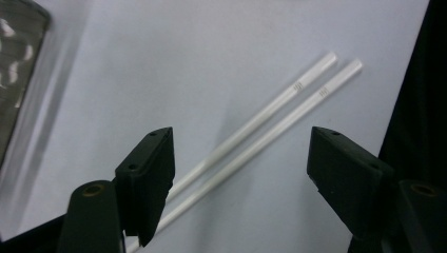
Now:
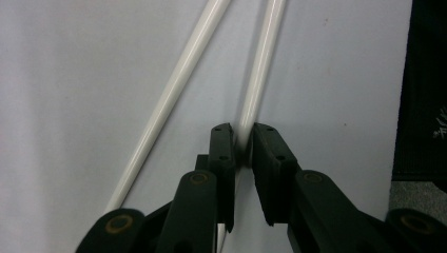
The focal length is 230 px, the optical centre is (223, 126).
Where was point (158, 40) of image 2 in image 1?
[215, 94]
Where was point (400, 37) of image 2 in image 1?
[376, 146]
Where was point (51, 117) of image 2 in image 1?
[119, 119]
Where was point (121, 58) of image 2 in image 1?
[185, 97]
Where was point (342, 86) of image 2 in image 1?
hidden
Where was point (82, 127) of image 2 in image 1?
[138, 133]
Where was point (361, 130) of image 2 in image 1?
hidden
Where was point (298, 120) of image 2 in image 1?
[293, 180]
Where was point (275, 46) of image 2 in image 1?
[292, 125]
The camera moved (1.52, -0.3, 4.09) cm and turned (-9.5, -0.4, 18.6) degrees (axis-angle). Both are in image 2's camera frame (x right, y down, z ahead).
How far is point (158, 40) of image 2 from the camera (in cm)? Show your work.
Same point in image 1: (215, 94)
Lens distortion: small
Corrected for the turn = (215, 94) rotated by (9.5, 0.4, -18.6) degrees = (200, 59)
Disparity in x = 200 − 158 = 42 px
Pixels from centre = 200 − 223 = -23 px
Depth = (focal length × move right − pixels from centre × move ahead) ÷ disparity = (230 × 1.52 − (-23) × 4.09) ÷ 42 = (349.6 − (-94.07)) ÷ 42 = 443.67 ÷ 42 = 10.6 cm
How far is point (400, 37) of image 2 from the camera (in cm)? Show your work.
Same point in image 1: (376, 146)
Lens distortion: small
Corrected for the turn = (376, 146) rotated by (9.5, 0.4, -18.6) degrees = (373, 57)
Disparity in x = 373 − 400 = -27 px
Pixels from centre = 373 − 223 = 150 px
Depth = (focal length × move right − pixels from centre × move ahead) ÷ disparity = (230 × 1.52 − 150 × 4.09) ÷ (-27) = (349.6 − 613.5) ÷ (-27) = -263.9 ÷ (-27) = 9.8 cm
